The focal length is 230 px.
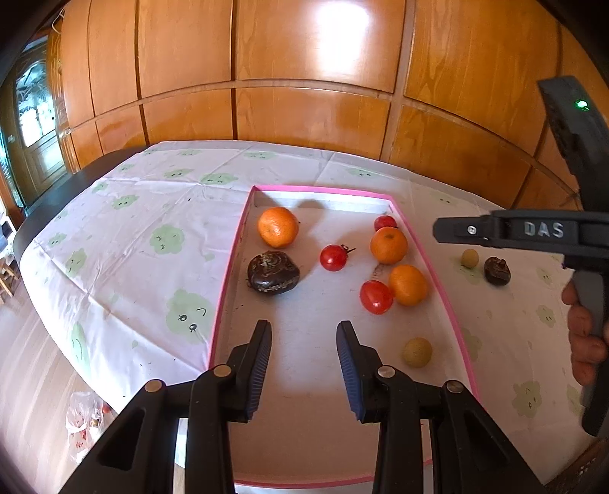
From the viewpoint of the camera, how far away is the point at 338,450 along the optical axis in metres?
0.119

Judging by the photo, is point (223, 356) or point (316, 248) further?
point (316, 248)

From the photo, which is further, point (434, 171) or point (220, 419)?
point (434, 171)

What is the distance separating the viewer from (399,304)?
0.205m

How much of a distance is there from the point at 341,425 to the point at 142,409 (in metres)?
0.129

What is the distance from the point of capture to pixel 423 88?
0.331 metres

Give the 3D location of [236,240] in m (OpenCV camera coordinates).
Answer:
(-0.061, -0.023, 0.211)

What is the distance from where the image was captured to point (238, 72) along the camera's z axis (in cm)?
40.1

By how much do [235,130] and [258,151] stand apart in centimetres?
16.0

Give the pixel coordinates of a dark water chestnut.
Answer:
(272, 273)

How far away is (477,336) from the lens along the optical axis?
0.188m

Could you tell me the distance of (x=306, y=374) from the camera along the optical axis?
0.158m

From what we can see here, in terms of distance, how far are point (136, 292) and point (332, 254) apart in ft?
0.668

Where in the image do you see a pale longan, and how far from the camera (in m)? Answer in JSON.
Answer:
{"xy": [417, 352], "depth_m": 0.154}

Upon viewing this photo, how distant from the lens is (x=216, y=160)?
1.369 ft

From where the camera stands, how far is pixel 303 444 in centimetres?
12.1

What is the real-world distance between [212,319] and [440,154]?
0.542 metres

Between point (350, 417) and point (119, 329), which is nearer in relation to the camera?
point (350, 417)

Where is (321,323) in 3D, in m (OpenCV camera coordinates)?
(0.015, 0.048, 0.188)
